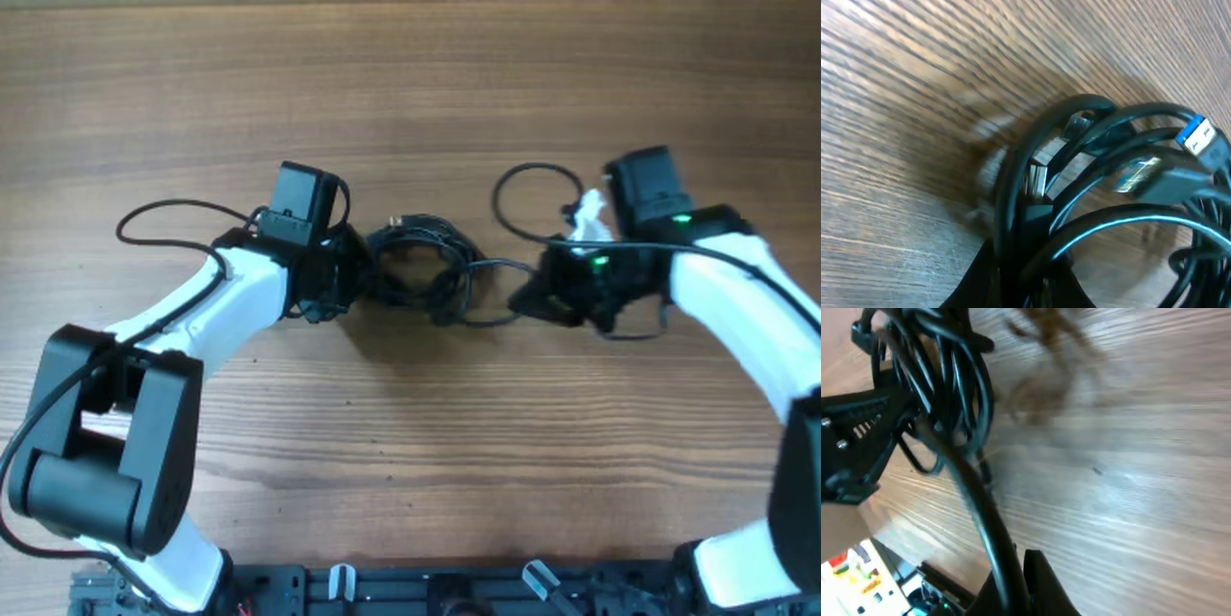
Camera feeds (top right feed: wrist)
Depth of the spot at pixel (854, 267) from the viewer? A rough figure will do.

4 inches from the camera.

Depth of the spot at pixel (1205, 257) from the viewer? A rough figure will do.

5 inches from the camera.

Depth of the spot at pixel (1135, 209) from the viewer? A rough figure will do.

4 inches from the camera.

Depth of the spot at pixel (933, 145) from the viewer? A rough figure will do.

4 inches from the camera.

Depth of the spot at pixel (831, 199) from the viewer? A rough figure will do.

3 inches from the camera.

Depth of the spot at pixel (1075, 191) from the viewer? A rough figure will do.

4 inches from the camera.

Give the depth of the spot at pixel (948, 287) relative to the camera. A rough figure will do.

Looks like 5 inches.

Between the spot at pixel (948, 287) and the spot at pixel (1135, 209), how far is it? A rough figure will do.

It comes to 3 inches.

